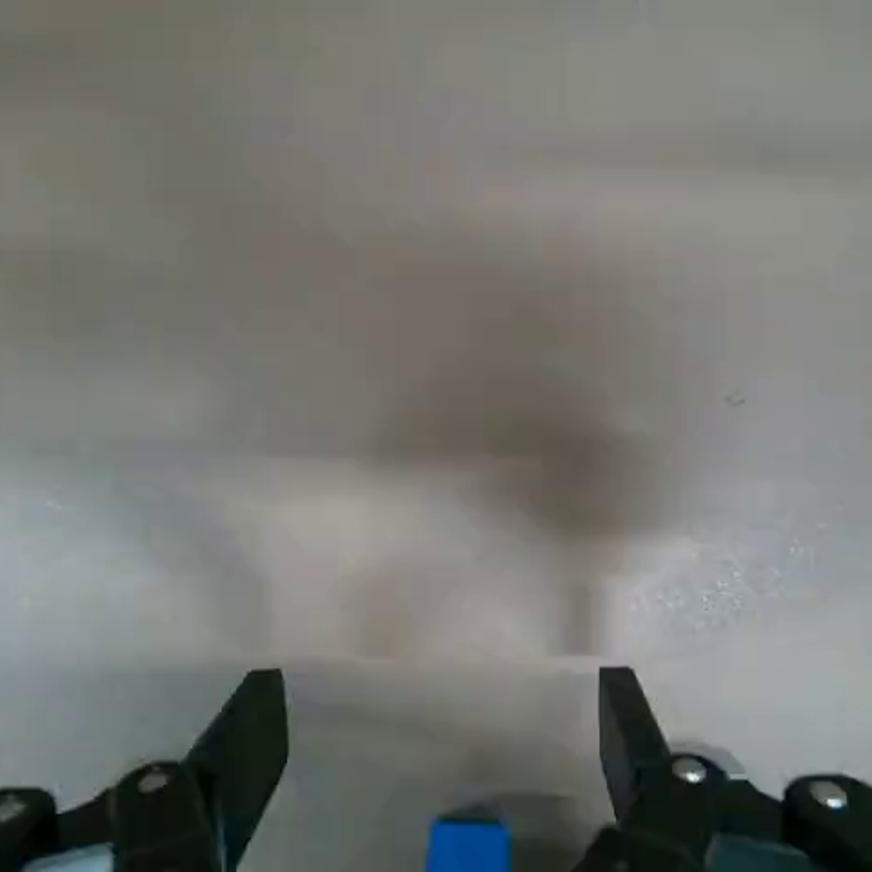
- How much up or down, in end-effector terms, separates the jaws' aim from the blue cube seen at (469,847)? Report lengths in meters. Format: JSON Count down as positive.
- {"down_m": 0.043}
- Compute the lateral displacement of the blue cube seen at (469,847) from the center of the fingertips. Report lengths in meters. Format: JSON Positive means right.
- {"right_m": 0.005}
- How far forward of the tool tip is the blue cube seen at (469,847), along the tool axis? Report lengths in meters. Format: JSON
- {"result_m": 0.005}
